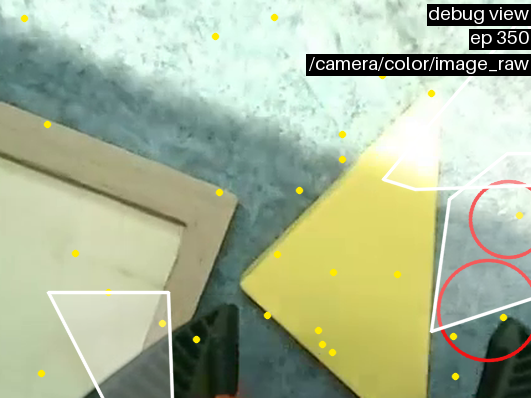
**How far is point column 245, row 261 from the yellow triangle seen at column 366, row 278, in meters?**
0.03

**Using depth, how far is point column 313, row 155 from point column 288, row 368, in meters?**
0.06

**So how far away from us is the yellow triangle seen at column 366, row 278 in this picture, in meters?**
0.14

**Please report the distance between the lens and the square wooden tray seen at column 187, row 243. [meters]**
0.14

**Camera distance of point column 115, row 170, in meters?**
0.13

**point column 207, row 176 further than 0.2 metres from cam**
no

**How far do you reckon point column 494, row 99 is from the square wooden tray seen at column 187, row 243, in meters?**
0.08

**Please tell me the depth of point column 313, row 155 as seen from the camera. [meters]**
0.14

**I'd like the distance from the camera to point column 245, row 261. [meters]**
0.15

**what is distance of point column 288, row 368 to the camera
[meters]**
0.15

